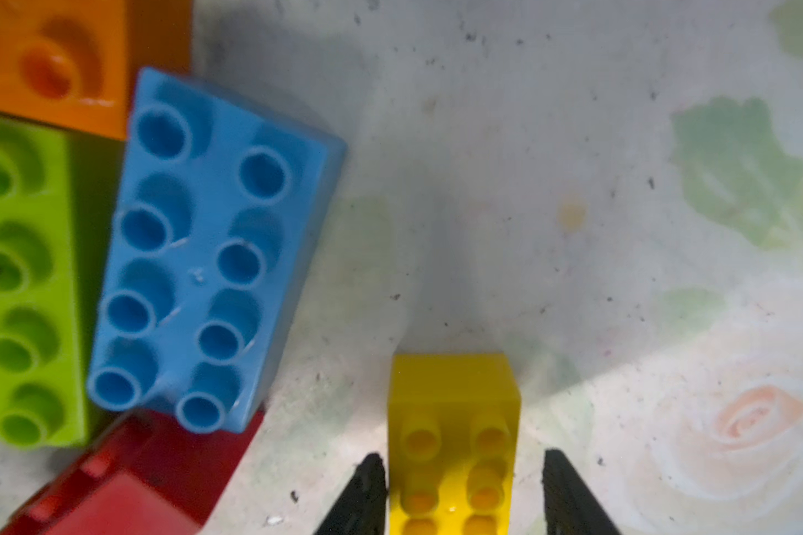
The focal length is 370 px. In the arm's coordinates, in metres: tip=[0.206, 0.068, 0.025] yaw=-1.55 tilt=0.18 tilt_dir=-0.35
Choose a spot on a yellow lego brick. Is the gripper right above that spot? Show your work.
Yellow lego brick: at (452, 490)
Spot straight below the gripper: (457, 466)
Offset right in the picture ≈ -0.002 m
Offset up in the picture ≈ 0.001 m
Picture right, in the arm's axes = (cos(yaw), sin(yaw)) = (cos(-1.55), sin(-1.55)) = (0.021, -1.000)
Picture up, in the arm's axes = (-sin(yaw), cos(yaw)) = (1.000, 0.021)
Move = offset right * picture right + offset up * picture up = -0.002 * (0.021, -1.000) + 0.001 * (1.000, 0.021) = (0.001, 0.002) m
Goal = tip + move = (0.206, 0.068) + (0.001, 0.002) = (0.207, 0.070) m
Length of the move = sqrt(0.001^2 + 0.002^2) = 0.002 m
Lined up (within 0.02 m)? 0.002 < 0.02, so yes
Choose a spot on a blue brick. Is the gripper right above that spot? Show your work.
Blue brick: at (227, 182)
Spot straight below the gripper: (457, 466)
Offset right in the picture ≈ -0.044 m
Offset up in the picture ≈ 0.068 m
Picture right, in the arm's axes = (cos(yaw), sin(yaw)) = (cos(-1.55), sin(-1.55)) = (0.021, -1.000)
Picture up, in the arm's axes = (-sin(yaw), cos(yaw)) = (1.000, 0.021)
Move = offset right * picture right + offset up * picture up = -0.044 * (0.021, -1.000) + 0.068 * (1.000, 0.021) = (0.067, 0.045) m
Goal = tip + move = (0.206, 0.068) + (0.067, 0.045) = (0.273, 0.113) m
Length of the move = sqrt(0.067^2 + 0.045^2) = 0.081 m
Lined up (within 0.02 m)? 0.081 >= 0.02, so no
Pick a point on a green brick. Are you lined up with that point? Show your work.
Green brick: at (18, 184)
Spot straight below the gripper: (457, 466)
Offset right in the picture ≈ -0.077 m
Offset up in the picture ≈ 0.068 m
Picture right, in the arm's axes = (cos(yaw), sin(yaw)) = (cos(-1.55), sin(-1.55)) = (0.021, -1.000)
Picture up, in the arm's axes = (-sin(yaw), cos(yaw)) = (1.000, 0.021)
Move = offset right * picture right + offset up * picture up = -0.077 * (0.021, -1.000) + 0.068 * (1.000, 0.021) = (0.066, 0.078) m
Goal = tip + move = (0.206, 0.068) + (0.066, 0.078) = (0.272, 0.146) m
Length of the move = sqrt(0.066^2 + 0.078^2) = 0.102 m
Lined up (within 0.02 m)? 0.102 >= 0.02, so no
